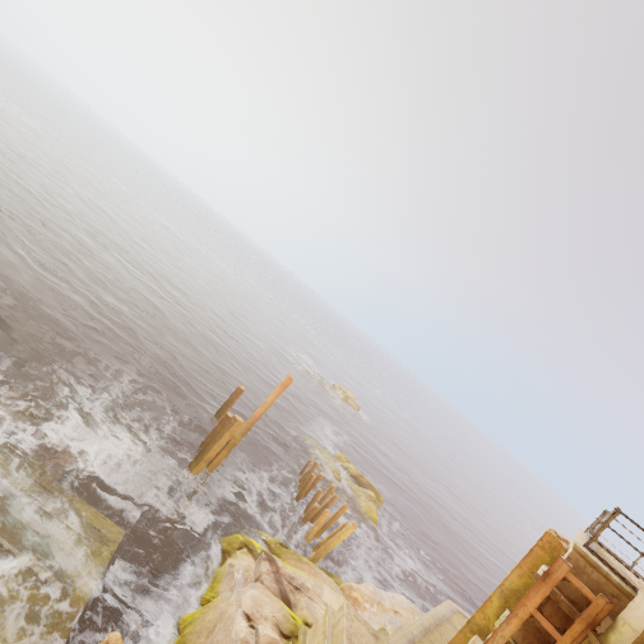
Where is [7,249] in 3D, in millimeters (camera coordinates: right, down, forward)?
(-18038, -4144, 21995)

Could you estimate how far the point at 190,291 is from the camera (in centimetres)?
4645

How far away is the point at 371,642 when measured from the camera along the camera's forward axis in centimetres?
1047

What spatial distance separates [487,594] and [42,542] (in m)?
33.7

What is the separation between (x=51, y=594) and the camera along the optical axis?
8.84 metres

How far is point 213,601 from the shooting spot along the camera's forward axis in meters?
11.3

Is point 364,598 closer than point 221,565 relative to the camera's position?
No

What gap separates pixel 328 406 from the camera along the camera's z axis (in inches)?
1852

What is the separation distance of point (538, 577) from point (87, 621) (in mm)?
10000

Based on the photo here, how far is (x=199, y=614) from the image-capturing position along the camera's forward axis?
10.8m

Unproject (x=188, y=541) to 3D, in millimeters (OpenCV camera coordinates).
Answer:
(-4655, 7511, 14375)

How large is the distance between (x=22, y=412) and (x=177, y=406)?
9.56 meters

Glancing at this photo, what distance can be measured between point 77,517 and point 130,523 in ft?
8.45

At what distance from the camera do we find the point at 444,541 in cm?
3647

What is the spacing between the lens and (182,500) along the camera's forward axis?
1589cm

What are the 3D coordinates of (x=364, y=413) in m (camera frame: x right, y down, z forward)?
(5.86, 13.10, 60.55)

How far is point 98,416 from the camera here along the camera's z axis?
608 inches

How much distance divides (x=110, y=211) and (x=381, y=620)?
5450 cm

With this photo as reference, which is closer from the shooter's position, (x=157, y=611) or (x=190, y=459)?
(x=157, y=611)

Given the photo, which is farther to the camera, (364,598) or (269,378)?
(269,378)

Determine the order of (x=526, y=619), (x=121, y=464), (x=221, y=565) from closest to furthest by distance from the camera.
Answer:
(x=526, y=619) → (x=221, y=565) → (x=121, y=464)

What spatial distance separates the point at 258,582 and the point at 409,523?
24.6m

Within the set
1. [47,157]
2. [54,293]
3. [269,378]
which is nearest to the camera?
[54,293]
